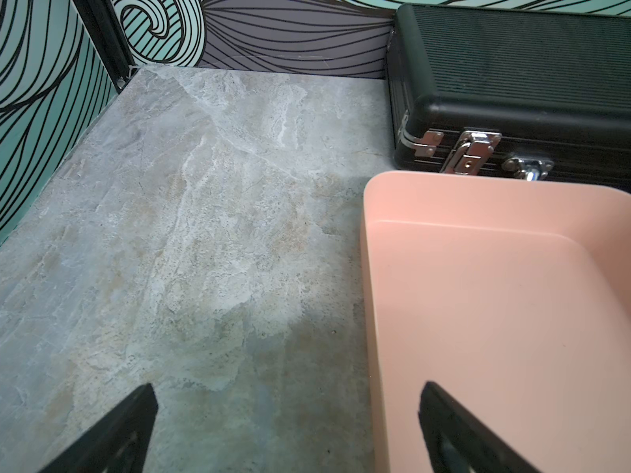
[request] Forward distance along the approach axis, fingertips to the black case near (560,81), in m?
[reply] 0.179 m.
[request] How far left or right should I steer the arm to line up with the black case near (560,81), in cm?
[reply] Right by 21.8 cm.
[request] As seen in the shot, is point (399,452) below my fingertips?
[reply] Yes.
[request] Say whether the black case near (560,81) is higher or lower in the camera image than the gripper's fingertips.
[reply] Higher.
